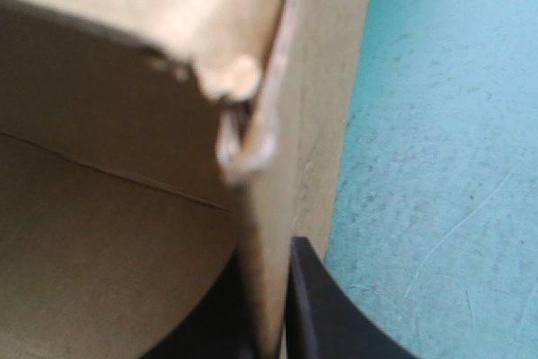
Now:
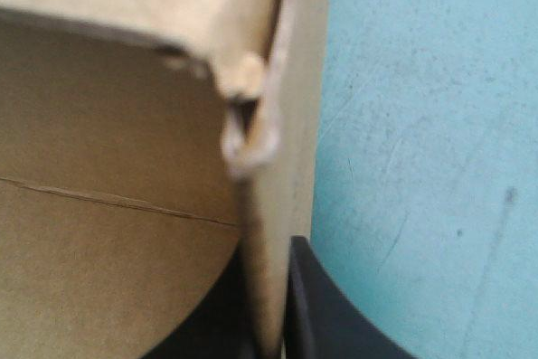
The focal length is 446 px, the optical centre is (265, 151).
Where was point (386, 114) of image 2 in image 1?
[519, 242]
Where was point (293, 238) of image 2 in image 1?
moved
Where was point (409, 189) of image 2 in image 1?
out of view
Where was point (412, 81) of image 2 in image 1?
out of view
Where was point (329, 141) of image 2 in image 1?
[439, 261]
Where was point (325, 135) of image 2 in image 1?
[435, 252]
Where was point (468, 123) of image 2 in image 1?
out of view
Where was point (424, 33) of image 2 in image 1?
out of view
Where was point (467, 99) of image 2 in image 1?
out of view
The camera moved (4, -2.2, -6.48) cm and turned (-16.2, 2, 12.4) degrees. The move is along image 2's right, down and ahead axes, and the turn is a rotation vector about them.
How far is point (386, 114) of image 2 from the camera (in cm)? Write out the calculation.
Match in image 1: (519, 242)
Lens distortion: small
Corrected for the turn = (519, 242) rotated by (16.2, -2, -12.4) degrees = (499, 61)
Disparity in x = 499 - 386 = 113 px
Pixels from centre = 499 - 265 = 234 px
Depth = (focal length · move right - pixels from centre · move ahead) / disparity = (446 · 4 - 234 · (-6.48)) / 113 = (1784 - (-1516.32)) / 113 = 3300.32 / 113 = 29.2 cm
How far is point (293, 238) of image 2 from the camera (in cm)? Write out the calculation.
Match in image 1: it moved, so can't triangulate
Depth ≈ 11.7 cm
